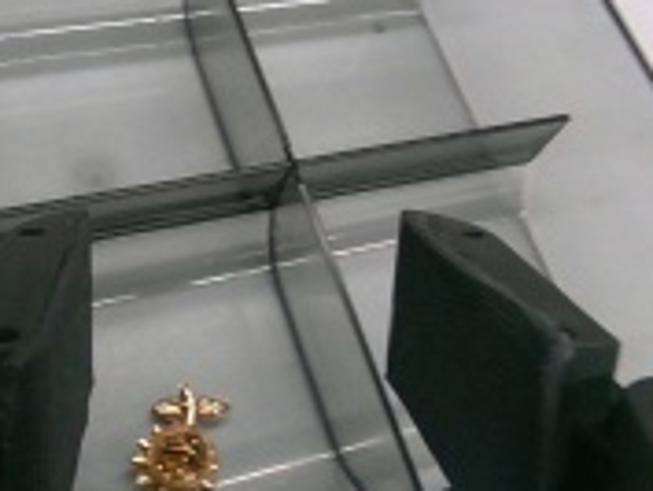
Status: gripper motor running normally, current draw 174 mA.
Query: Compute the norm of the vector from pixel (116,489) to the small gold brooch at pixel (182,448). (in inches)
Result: 0.5 inches
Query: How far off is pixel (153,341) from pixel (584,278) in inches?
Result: 3.4 inches
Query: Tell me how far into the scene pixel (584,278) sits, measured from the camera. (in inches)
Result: 6.7 inches
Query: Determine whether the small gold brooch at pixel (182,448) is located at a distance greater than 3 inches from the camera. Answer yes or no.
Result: yes
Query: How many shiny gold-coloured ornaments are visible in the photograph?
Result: There is one gold-coloured ornament visible.
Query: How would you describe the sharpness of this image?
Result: The image is somewhat soft and blurry, with little fine detail.
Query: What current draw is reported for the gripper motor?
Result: 174 mA
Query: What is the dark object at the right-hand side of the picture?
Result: A black gripper finger
